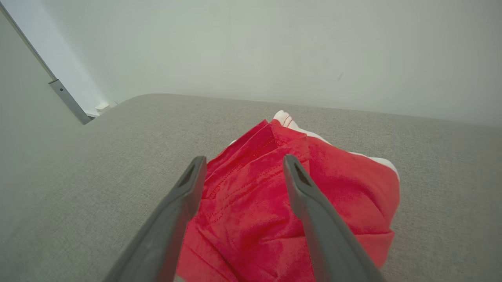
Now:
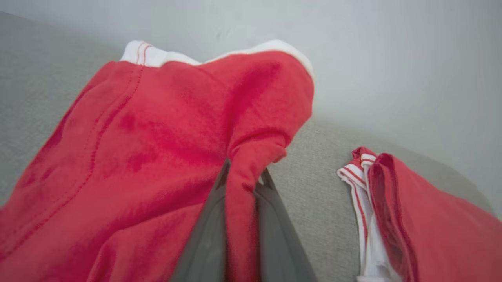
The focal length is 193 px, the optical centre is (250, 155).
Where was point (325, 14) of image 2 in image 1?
[451, 37]
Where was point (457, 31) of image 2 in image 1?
out of view
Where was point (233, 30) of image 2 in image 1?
[358, 69]
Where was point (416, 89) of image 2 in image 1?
out of view
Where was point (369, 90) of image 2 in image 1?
out of view
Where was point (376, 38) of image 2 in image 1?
out of view
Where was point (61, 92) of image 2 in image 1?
hidden
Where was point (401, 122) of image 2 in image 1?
out of view
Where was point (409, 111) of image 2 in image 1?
out of view
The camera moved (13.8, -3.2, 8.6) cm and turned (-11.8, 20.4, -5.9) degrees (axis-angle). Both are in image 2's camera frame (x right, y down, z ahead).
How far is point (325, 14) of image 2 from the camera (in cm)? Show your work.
In image 1: (451, 37)
Lens distortion: too large to triangulate
Estimated depth: about 29.2 cm
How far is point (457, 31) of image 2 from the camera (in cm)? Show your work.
In image 1: out of view, so can't triangulate
Estimated depth: about 25.7 cm
